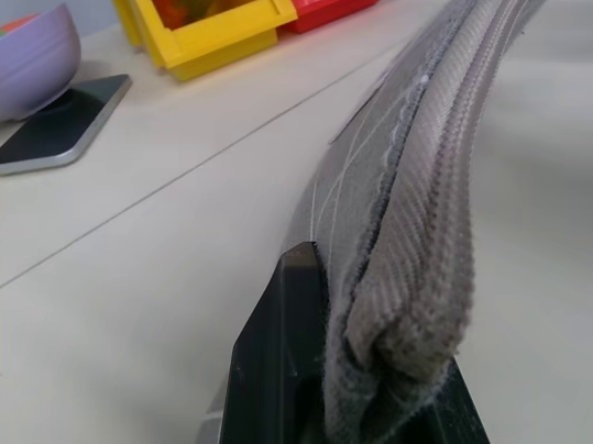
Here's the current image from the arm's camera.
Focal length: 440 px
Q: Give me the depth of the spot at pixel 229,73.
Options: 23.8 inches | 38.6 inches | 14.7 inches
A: 14.7 inches
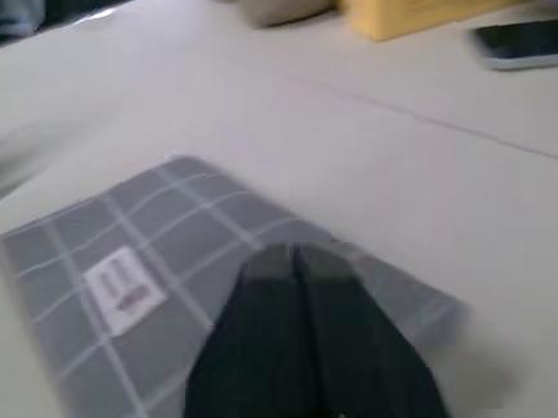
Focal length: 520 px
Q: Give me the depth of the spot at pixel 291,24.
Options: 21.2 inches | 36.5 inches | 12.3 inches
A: 21.2 inches
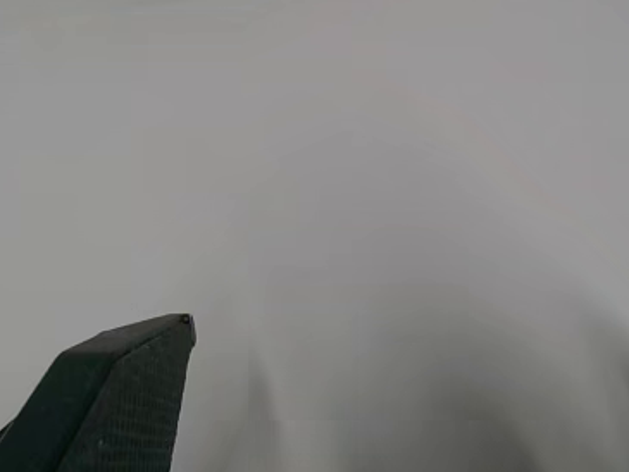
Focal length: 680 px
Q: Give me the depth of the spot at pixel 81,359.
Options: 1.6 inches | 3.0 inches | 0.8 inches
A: 3.0 inches
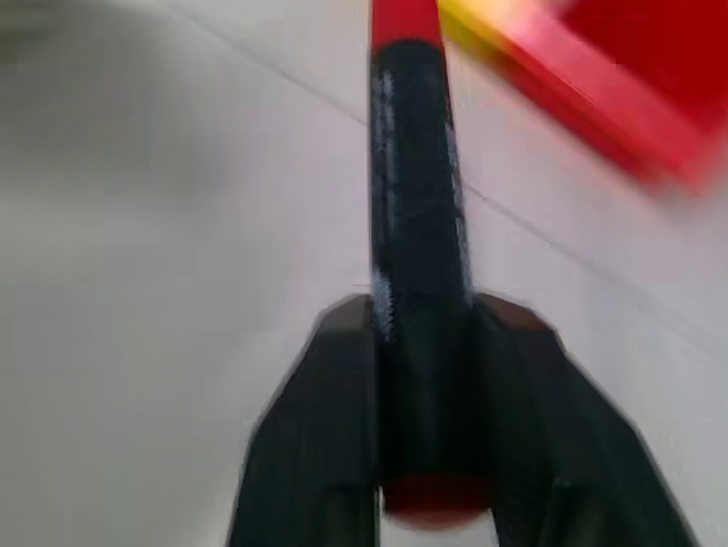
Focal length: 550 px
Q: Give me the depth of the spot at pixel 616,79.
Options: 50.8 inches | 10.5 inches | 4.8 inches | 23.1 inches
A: 10.5 inches
